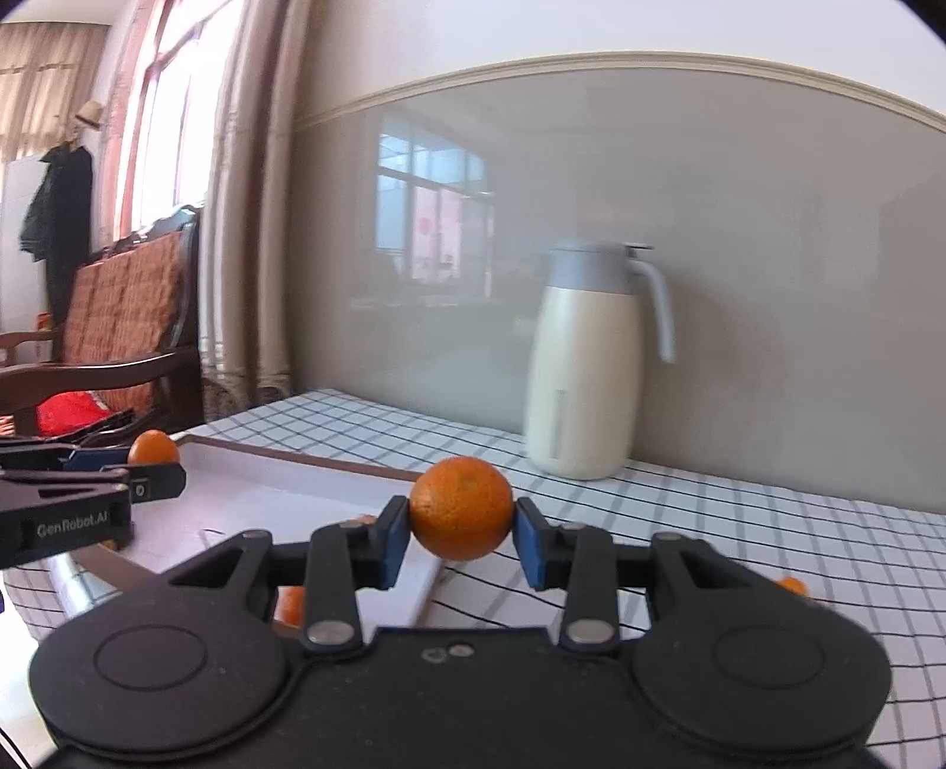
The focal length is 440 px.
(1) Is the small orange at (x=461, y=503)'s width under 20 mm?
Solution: no
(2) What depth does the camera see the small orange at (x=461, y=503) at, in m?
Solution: Looks like 0.124 m.
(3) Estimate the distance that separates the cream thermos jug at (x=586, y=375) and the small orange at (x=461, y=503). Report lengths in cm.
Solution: I get 36.9 cm.
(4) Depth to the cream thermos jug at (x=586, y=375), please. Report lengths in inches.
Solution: 18.2 in or so.
